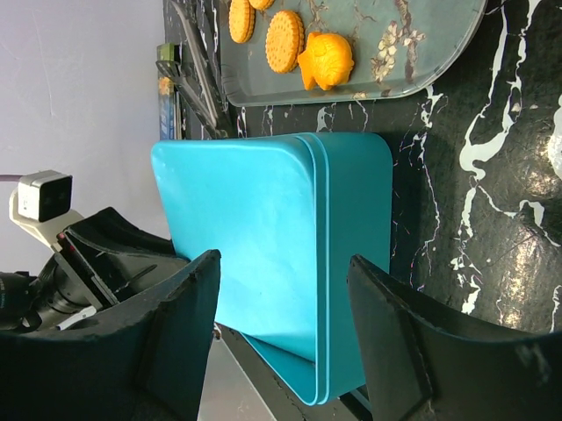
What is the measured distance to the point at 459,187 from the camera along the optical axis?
182 mm

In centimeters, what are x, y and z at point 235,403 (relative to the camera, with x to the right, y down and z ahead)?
(-7.9, 30.8, 55.6)

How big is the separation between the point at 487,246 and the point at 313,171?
98 millimetres

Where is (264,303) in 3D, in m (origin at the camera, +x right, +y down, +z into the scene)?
(-0.016, 0.071, 0.274)

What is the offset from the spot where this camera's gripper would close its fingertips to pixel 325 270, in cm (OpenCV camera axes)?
(2.6, 1.4, 5.4)

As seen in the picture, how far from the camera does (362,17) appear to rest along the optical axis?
0.715ft

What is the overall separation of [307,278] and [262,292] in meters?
0.058

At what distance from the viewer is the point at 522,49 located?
14.8cm

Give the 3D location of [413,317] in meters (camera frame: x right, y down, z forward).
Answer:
(0.030, 0.024, 0.078)

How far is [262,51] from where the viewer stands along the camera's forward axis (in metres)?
0.335

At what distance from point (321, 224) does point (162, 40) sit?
0.708m

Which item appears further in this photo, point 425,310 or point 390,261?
point 390,261

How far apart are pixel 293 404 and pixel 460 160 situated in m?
0.315

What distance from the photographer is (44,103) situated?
0.658 m

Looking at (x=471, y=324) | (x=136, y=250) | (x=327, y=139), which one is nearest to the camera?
(x=471, y=324)

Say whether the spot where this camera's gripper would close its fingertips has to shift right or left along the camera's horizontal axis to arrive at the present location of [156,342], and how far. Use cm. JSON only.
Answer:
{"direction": "left", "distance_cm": 2.8}

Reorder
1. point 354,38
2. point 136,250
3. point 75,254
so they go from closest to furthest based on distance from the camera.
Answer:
point 354,38, point 75,254, point 136,250

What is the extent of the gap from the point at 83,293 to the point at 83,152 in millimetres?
507

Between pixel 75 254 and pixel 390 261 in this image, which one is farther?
pixel 75 254

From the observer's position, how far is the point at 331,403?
0.312 m

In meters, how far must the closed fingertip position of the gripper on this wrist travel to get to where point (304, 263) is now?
0.074

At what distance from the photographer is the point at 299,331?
0.259m

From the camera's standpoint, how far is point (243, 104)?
14.13 inches

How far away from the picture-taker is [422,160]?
19.9cm

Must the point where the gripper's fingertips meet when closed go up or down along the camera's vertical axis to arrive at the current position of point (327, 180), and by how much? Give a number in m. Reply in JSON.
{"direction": "up", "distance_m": 0.038}

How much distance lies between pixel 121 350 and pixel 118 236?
0.325 metres
